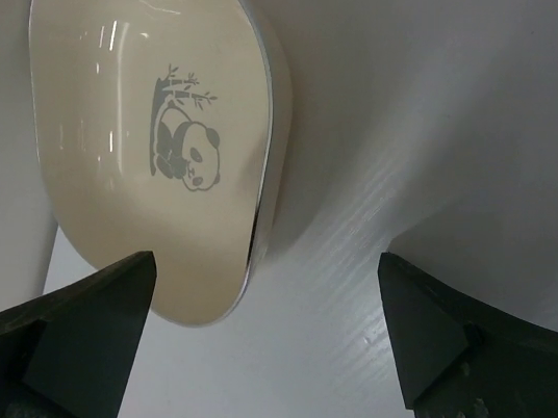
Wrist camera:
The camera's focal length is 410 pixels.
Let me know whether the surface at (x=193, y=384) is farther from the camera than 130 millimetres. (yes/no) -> yes
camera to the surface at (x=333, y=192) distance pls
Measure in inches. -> 6.2 inches
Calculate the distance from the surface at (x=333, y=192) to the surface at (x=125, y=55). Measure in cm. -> 12.1 centimetres
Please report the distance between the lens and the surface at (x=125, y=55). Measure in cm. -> 19.4 centimetres
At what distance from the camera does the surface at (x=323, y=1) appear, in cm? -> 14.2 centimetres
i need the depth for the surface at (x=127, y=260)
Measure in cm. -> 13.0 centimetres
